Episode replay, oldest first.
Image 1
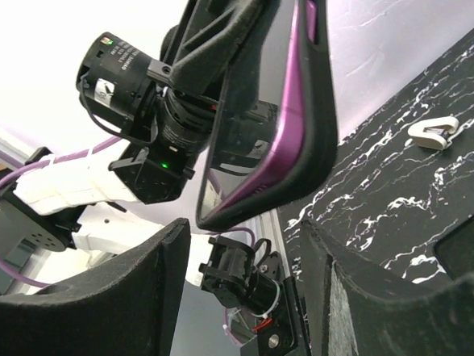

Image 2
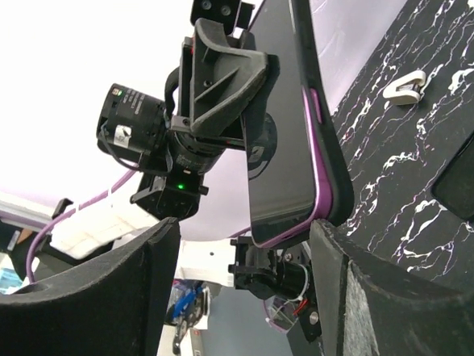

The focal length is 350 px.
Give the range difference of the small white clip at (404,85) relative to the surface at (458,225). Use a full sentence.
Taking the surface at (458,225) as the reference, the small white clip at (404,85) is farther away by 150 millimeters.
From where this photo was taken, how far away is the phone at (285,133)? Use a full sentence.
The camera sees the phone at (285,133) at a depth of 176 millimeters.
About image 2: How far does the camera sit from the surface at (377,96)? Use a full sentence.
The distance from the camera to the surface at (377,96) is 631 millimeters.
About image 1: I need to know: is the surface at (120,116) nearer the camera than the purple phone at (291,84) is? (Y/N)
N
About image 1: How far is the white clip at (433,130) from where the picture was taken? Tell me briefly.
The depth of the white clip at (433,130) is 503 millimeters.
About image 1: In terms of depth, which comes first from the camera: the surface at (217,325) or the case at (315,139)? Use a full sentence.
Weighing the surface at (217,325) against the case at (315,139) for camera distance, the nearer is the case at (315,139).
